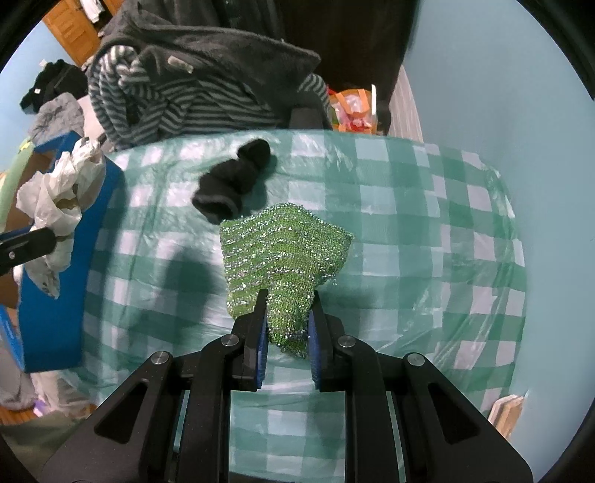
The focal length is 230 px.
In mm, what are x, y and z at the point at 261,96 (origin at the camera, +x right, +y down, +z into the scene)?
(-46, -256, 347)

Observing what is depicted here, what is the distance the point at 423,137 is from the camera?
537mm

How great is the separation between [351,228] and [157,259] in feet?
0.66

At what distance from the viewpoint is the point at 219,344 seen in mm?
75

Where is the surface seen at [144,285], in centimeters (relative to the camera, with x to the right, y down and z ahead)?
(-15.7, 4.9, 21.3)

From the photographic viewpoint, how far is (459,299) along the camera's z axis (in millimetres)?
173

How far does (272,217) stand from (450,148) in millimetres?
250

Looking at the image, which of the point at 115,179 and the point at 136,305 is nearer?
the point at 136,305

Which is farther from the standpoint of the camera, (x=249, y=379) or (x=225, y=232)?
(x=225, y=232)

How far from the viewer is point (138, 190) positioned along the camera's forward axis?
24.5 cm

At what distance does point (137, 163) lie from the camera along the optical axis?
0.26m

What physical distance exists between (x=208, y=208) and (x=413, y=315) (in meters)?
0.21

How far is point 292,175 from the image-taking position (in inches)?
8.88

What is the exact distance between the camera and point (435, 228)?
0.20m

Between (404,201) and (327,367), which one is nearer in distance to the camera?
(327,367)

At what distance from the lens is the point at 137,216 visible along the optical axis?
23.5 centimetres

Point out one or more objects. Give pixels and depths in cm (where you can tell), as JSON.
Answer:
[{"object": "tablecloth", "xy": [409, 207], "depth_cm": 20.3}, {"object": "bag", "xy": [55, 200]}, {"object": "box wall", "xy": [54, 328]}, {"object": "rolled black sock", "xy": [232, 183], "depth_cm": 19.3}, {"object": "glittery green cloth", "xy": [282, 253], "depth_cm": 11.3}]

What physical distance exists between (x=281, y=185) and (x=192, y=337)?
173mm
